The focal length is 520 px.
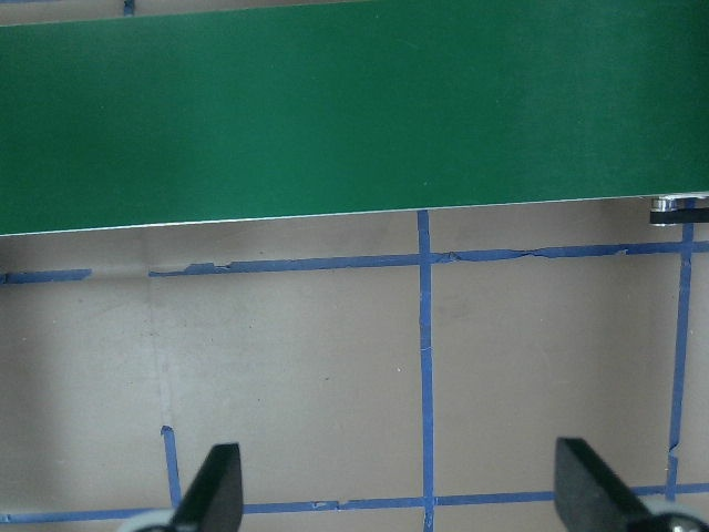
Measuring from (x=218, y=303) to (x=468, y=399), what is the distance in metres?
0.248

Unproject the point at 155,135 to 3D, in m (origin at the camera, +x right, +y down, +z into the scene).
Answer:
(-0.146, -0.095, 0.375)

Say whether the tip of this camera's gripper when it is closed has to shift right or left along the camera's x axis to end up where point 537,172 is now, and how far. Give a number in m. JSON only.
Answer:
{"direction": "right", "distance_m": 0.121}

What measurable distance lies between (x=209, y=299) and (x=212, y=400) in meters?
0.097

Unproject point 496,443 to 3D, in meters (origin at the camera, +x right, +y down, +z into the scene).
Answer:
(0.133, 0.170, 0.491)

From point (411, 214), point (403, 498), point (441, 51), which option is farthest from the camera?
point (403, 498)

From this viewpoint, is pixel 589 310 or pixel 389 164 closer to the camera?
pixel 389 164

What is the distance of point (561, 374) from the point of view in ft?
1.576

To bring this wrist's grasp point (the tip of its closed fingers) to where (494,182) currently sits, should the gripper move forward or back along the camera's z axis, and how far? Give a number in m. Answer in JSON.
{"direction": "forward", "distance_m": 0.219}

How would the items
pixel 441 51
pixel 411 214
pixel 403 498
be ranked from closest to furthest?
pixel 441 51 → pixel 411 214 → pixel 403 498

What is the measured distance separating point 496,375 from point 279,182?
268 millimetres

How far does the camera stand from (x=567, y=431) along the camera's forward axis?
49.0 centimetres

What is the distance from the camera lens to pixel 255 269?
1.519 ft

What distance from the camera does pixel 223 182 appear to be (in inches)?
14.90

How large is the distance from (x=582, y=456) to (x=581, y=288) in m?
0.368

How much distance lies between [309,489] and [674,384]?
0.360m

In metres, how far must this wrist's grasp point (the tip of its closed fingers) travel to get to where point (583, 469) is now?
0.056

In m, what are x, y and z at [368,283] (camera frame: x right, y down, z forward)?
(0.010, 0.015, 0.466)

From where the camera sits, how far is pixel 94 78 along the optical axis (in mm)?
369

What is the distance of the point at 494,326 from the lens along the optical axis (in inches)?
18.62

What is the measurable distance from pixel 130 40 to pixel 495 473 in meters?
0.484

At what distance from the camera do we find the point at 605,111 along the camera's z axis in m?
0.374

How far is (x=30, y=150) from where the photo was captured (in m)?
0.374

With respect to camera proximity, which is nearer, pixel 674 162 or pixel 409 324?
pixel 674 162

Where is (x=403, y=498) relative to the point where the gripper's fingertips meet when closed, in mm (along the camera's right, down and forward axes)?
(34, 167, 339)

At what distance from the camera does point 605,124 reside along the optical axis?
37.5 centimetres
